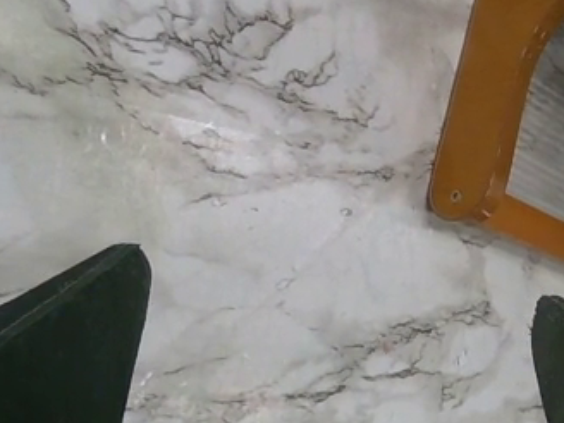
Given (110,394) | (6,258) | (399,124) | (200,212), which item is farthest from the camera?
(399,124)

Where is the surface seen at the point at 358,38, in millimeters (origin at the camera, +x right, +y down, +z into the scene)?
(35, -78, 304)

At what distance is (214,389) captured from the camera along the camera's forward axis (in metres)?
0.273

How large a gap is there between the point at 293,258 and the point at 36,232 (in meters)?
0.102

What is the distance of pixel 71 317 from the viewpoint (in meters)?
0.122

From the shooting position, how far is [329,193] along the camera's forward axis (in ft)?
0.978

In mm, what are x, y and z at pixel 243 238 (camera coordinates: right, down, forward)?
(-15, 11, 279)

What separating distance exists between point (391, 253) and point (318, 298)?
0.044m

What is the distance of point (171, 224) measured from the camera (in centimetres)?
26.5

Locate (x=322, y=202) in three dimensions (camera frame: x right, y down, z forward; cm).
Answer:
(1.8, -0.4, 29.6)

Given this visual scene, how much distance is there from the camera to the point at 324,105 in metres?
0.296

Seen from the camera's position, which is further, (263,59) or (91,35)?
(263,59)

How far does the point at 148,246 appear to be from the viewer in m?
0.261

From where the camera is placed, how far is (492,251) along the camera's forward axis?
0.348 m

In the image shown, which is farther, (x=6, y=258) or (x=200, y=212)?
(x=200, y=212)

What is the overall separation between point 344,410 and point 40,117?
177 millimetres

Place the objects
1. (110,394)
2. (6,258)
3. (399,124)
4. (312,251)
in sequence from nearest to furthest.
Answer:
(110,394), (6,258), (312,251), (399,124)

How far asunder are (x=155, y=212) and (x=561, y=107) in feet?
0.777

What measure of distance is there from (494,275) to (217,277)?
15.7 centimetres

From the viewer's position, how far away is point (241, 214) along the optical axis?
27.8cm

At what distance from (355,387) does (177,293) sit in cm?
9.7

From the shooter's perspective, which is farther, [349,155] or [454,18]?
[454,18]

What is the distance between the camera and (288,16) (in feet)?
0.942
